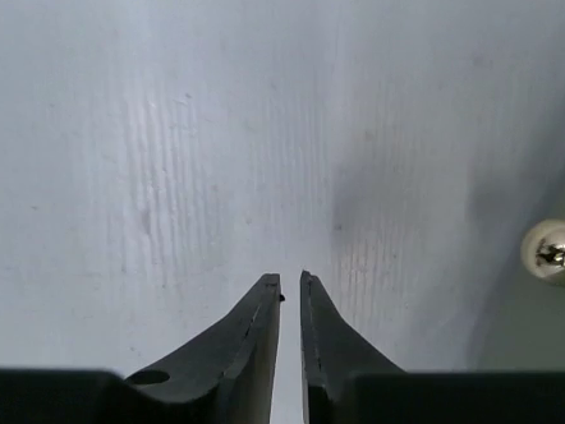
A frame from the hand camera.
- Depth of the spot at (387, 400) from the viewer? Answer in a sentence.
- The camera is separated from the spot at (387, 400) by 0.032 m.
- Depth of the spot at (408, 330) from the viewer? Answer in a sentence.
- The camera is separated from the spot at (408, 330) by 0.228 m.
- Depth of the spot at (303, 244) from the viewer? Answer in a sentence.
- The camera is separated from the spot at (303, 244) by 0.222 m.
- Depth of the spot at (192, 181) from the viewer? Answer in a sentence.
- The camera is separated from the spot at (192, 181) by 0.218 m.
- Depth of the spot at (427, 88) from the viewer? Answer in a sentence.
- The camera is separated from the spot at (427, 88) by 0.205 m.
